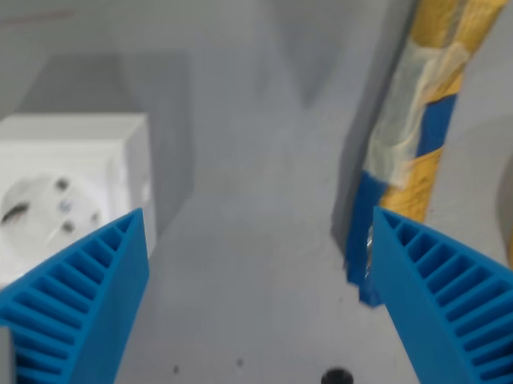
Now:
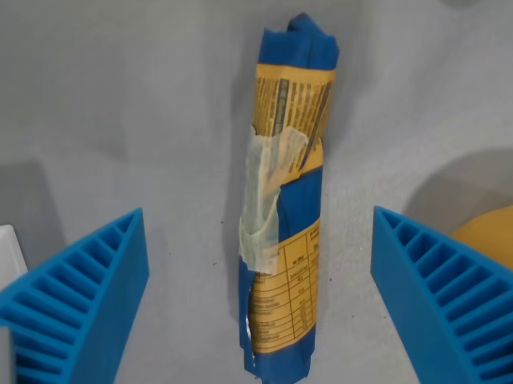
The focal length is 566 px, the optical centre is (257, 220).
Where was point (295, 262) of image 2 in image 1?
[421, 181]
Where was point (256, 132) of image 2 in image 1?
[420, 45]
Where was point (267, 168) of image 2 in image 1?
[426, 80]
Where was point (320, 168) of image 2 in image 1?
[455, 95]
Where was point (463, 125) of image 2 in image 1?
out of view
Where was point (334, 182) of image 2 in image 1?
[459, 115]
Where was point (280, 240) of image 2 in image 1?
[416, 156]
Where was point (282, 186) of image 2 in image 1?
[427, 104]
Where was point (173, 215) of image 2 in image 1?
[298, 125]
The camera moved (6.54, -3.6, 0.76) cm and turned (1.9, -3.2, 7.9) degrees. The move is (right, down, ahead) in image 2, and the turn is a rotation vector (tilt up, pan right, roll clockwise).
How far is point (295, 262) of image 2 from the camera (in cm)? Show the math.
In image 1: (421, 181)
Lens distortion: small
Corrected for the turn = (421, 181) rotated by (-1.9, 3.2, -7.9) degrees = (450, 175)
Shift in x = 450 - 295 = 155 px
Pixels from centre = 450 - 257 = 193 px
Depth = (focal length × move right - pixels from centre × move ahead) / shift = (566 × 6.54 - 193 × 0.76) / 155 = (3701.64 - 146.68) / 155 = 3554.96 / 155 = 22.9 cm
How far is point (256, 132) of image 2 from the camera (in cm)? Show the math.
In image 1: (420, 45)
Lens distortion: small
Corrected for the turn = (420, 45) rotated by (-1.9, 3.2, -7.9) degrees = (428, 40)
Shift in x = 428 - 256 = 172 px
Pixels from centre = 428 - 257 = 171 px
Depth = (focal length × move right - pixels from centre × move ahead) / shift = (566 × 6.54 - 171 × 0.76) / 172 = (3701.64 - 129.96) / 172 = 3571.68 / 172 = 20.8 cm
